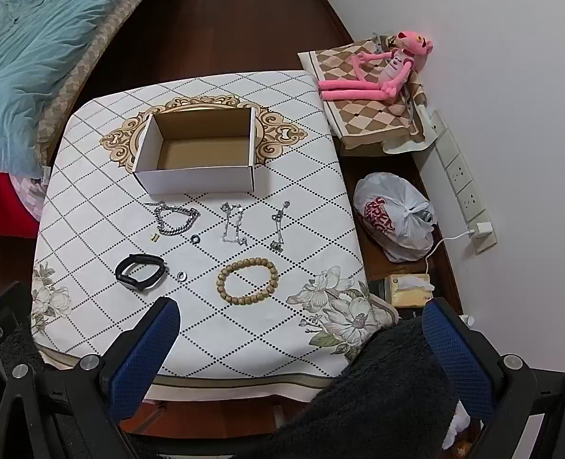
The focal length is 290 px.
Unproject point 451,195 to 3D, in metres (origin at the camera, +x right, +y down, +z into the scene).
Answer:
(0.502, -0.097, 0.759)

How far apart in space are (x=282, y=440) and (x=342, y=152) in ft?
2.618

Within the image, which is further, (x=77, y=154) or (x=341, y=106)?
(x=341, y=106)

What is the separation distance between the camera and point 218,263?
41.0 centimetres

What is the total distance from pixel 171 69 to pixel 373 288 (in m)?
1.351

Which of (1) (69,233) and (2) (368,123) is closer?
(1) (69,233)

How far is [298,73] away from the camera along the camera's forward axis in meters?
0.580

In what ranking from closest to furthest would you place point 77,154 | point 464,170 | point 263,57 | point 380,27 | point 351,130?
point 77,154 < point 464,170 < point 351,130 < point 380,27 < point 263,57

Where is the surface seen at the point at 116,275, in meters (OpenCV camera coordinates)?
(-0.239, 0.067, 0.365)

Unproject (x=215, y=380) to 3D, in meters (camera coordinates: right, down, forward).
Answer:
(-0.094, 0.207, 0.353)

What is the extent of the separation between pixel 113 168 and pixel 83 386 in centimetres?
51.3

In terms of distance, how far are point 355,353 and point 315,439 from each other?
14.3cm

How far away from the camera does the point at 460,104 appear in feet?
2.073

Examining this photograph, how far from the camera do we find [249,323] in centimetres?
37.8

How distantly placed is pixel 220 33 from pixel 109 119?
4.079 feet

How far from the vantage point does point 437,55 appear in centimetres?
66.4

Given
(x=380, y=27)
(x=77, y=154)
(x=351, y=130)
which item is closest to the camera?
(x=77, y=154)

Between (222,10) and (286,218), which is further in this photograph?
(222,10)

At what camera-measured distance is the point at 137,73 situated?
121.9 cm

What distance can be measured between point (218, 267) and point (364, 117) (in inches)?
26.86

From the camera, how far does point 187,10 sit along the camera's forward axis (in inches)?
60.31

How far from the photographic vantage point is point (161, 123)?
44.9cm

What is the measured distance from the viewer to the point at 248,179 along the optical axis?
42.2cm
